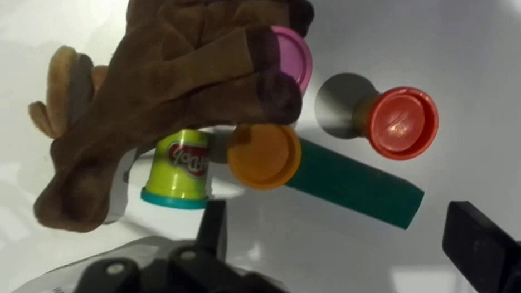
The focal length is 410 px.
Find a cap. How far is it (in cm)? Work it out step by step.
Position in the image: (264, 144)
Edge pixels: (227, 157), (300, 157)
Apparent size = 300 − 227 = 73 px
Actual size ≈ 5.0 cm
Depth = focal length × actual size ÷ apparent size = 410 × 5.0 ÷ 73 = 28.1 cm
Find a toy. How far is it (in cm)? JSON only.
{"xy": [195, 77], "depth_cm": 24.6}
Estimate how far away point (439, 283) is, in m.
0.38
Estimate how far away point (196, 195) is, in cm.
29.3
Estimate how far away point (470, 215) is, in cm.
14.2
